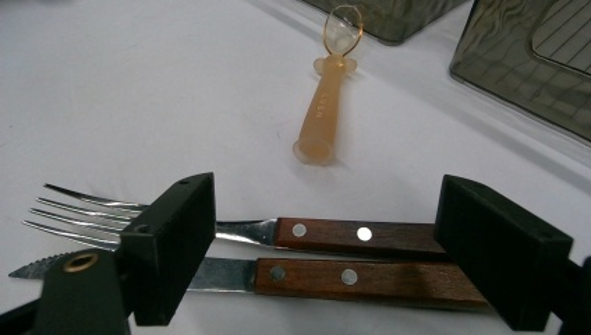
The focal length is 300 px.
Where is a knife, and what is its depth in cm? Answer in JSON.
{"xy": [417, 284], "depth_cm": 11.0}
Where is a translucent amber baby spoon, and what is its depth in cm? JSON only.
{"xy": [343, 24], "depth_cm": 23.0}
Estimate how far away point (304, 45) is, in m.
0.219
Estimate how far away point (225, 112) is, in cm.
18.3
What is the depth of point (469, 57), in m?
0.175
